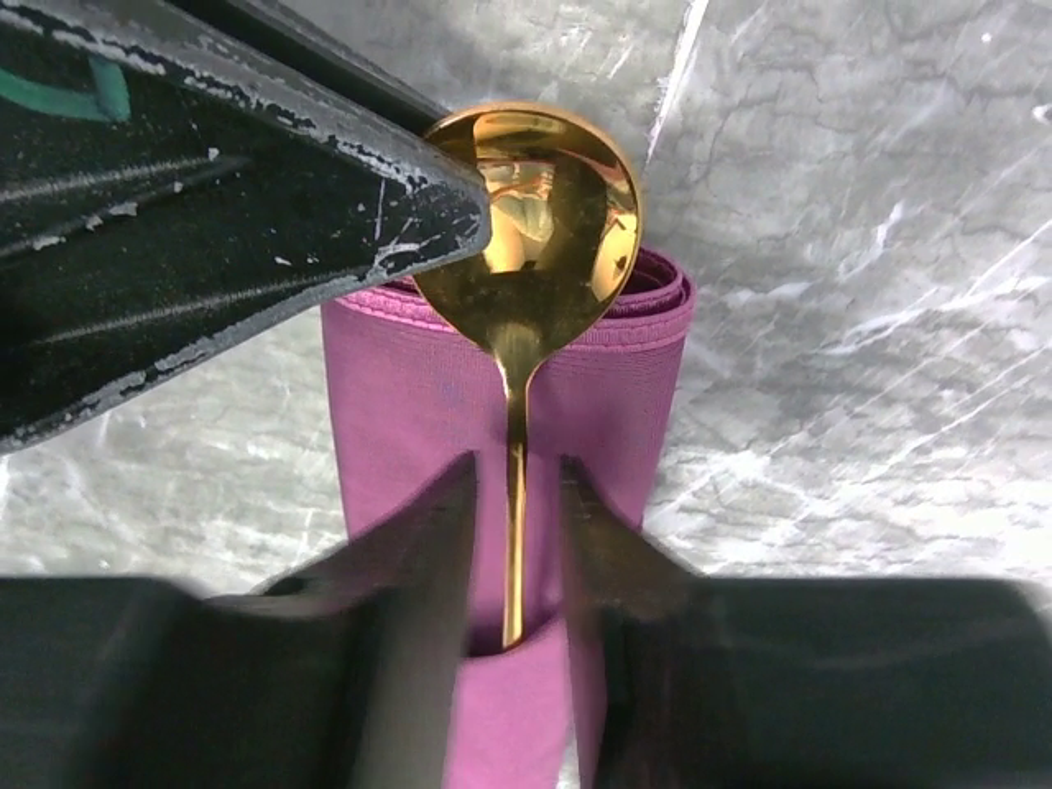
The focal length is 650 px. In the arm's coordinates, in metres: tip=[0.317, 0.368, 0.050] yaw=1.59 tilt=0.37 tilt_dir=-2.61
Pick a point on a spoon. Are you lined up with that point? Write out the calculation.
Spoon: at (535, 214)
Going straight down, the gripper lands at: (515, 471)
Error right in the image: about 0.007 m
Error up in the image: about 0.063 m
Image right, in the arm's axes = (cos(yaw), sin(yaw)) = (cos(1.59), sin(1.59)) = (-0.019, 1.000)
Image up, in the arm's axes = (-sin(yaw), cos(yaw)) = (-1.000, -0.019)
Move = error right * image right + error up * image up = 0.007 * (-0.019, 1.000) + 0.063 * (-1.000, -0.019) = (-0.063, 0.006) m
New position = tip + move = (0.317, 0.368) + (-0.063, 0.006) = (0.254, 0.374) m
Distance to move = sqrt((-0.063)^2 + 0.006^2) = 0.063 m
Lined up (within 0.02 m)? 0.063 >= 0.02, so no
